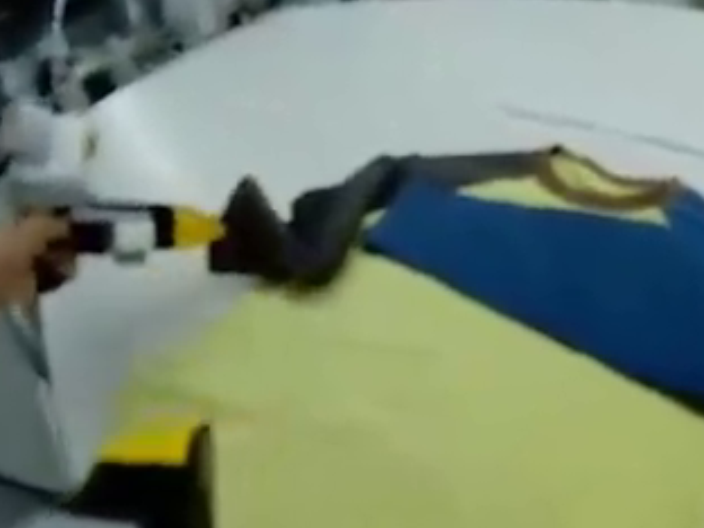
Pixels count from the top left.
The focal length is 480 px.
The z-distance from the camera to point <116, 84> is 4507 mm.
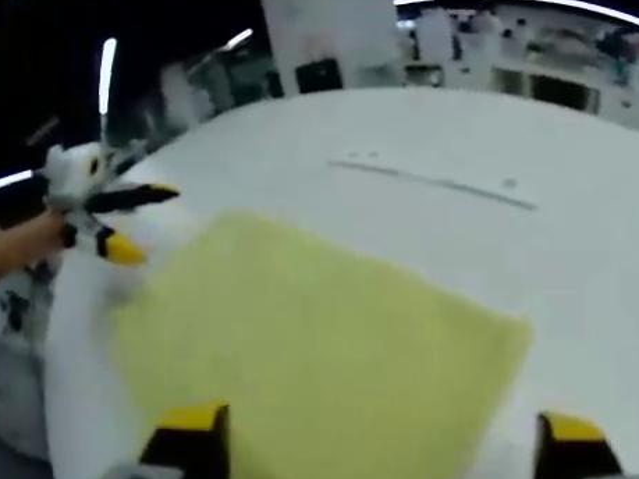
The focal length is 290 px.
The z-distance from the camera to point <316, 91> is 2447 mm.
